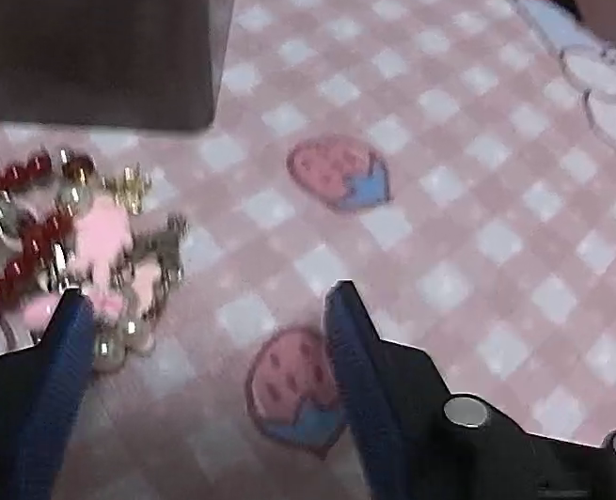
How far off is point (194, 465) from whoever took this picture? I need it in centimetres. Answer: Its depth is about 13 centimetres.
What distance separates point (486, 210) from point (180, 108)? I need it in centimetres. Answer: It's about 10 centimetres.
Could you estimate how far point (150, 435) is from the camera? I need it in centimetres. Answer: 13 centimetres or so.
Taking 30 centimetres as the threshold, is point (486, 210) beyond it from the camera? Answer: no
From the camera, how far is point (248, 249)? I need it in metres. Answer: Approximately 0.16 metres.
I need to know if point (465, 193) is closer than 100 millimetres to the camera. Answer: no
